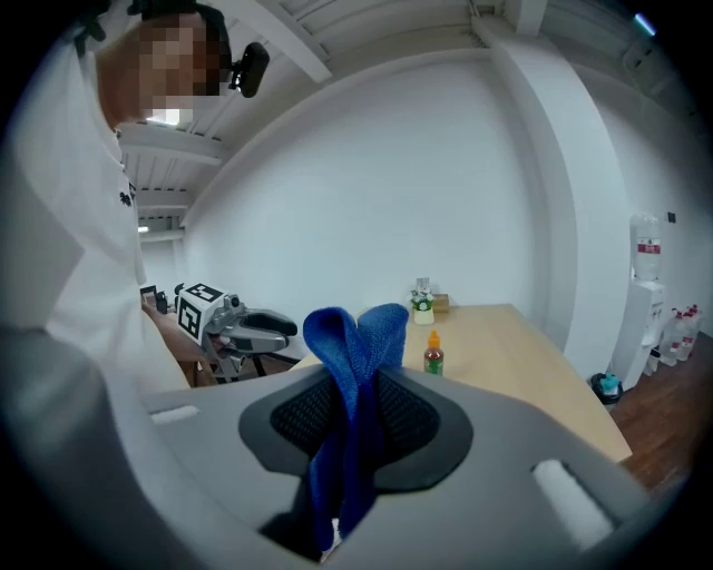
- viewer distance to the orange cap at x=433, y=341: 452 mm
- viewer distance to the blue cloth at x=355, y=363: 91 mm
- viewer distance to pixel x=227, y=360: 229 mm
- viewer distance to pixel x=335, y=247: 1268 mm
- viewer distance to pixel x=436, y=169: 900 mm
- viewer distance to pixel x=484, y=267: 896 mm
